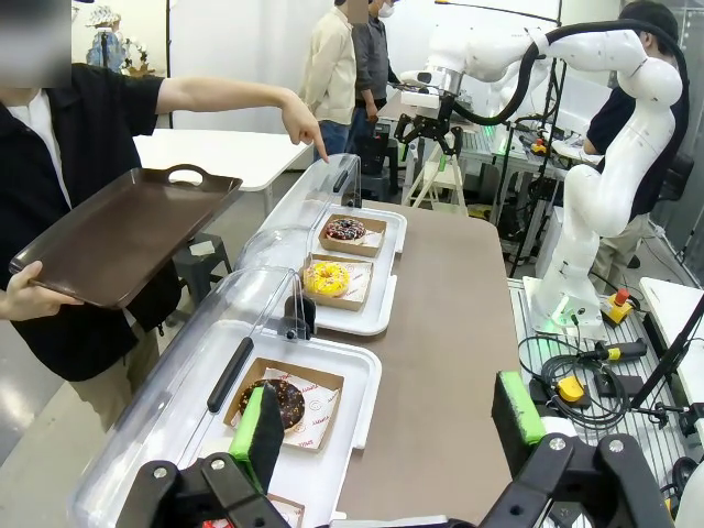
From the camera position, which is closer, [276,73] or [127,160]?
[127,160]

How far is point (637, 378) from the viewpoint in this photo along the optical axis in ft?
2.58

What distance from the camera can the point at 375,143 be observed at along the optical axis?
268.7cm

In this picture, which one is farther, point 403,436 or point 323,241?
point 323,241

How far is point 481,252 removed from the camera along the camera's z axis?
954mm

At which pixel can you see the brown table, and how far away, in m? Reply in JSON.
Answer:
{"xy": [440, 329], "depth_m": 0.726}

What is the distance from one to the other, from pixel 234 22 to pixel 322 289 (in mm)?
2709

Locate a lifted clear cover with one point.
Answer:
(198,363)

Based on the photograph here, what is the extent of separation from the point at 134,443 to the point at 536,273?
264.6 cm

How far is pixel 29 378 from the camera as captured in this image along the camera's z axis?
1493 mm

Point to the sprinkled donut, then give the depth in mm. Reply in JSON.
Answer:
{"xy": [347, 229], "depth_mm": 931}

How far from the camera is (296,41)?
266.3 centimetres

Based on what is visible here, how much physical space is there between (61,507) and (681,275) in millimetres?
4362

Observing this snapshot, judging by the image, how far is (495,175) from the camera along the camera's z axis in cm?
272.4

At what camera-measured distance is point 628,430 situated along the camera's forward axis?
67.6 centimetres

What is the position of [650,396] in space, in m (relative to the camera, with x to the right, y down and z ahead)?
(0.735, 0.311, 0.744)

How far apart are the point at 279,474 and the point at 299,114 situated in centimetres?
61.3

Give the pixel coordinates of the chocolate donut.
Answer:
(287, 403)

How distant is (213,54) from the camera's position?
8.614ft

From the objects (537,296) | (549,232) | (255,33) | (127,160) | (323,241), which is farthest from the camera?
(255,33)

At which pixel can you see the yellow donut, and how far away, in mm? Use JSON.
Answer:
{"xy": [328, 277], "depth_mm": 782}

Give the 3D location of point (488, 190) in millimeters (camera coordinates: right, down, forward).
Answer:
(1030, -586, 2811)
